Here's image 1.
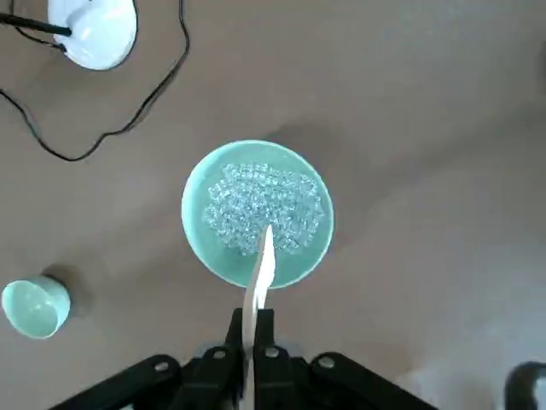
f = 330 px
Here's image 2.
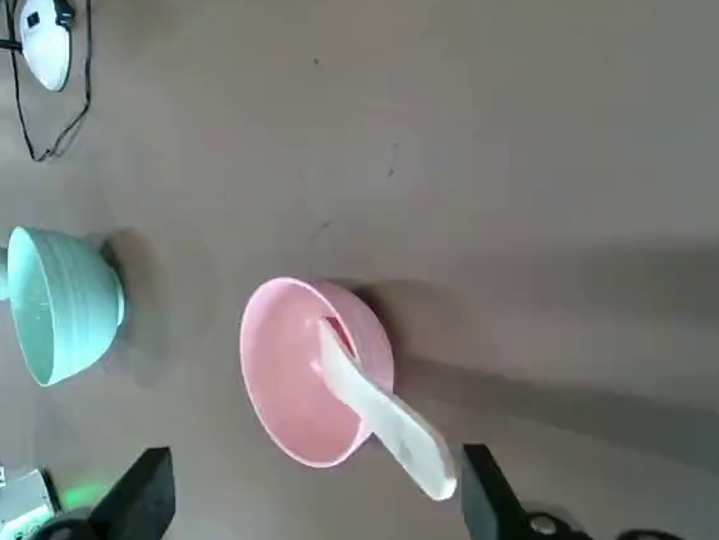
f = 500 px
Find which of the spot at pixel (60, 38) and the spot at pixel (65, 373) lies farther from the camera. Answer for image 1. The spot at pixel (65, 373)
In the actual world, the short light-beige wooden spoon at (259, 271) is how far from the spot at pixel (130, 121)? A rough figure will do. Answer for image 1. 0.45 m
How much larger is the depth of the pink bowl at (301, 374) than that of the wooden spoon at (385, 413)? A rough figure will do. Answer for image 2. 0.14 m
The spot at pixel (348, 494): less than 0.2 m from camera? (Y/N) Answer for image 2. N
